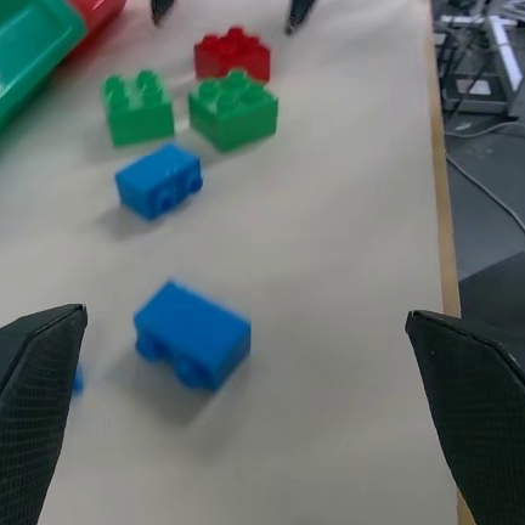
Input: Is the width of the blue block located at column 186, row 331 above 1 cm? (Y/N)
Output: Y
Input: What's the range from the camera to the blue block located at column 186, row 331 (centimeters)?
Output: 14.6
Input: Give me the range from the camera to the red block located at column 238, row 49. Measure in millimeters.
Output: 262
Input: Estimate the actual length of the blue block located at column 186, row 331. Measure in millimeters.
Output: 34
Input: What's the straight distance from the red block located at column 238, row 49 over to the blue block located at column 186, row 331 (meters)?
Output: 0.188
